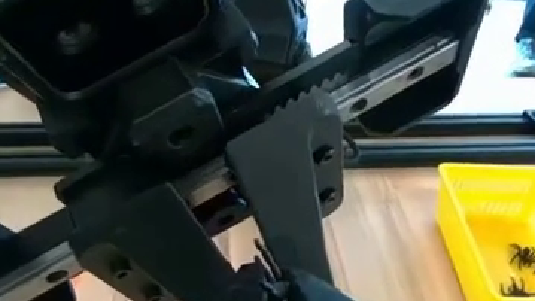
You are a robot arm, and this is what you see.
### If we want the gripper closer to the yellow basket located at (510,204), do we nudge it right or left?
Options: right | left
right

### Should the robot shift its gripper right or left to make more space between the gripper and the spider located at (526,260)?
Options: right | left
left

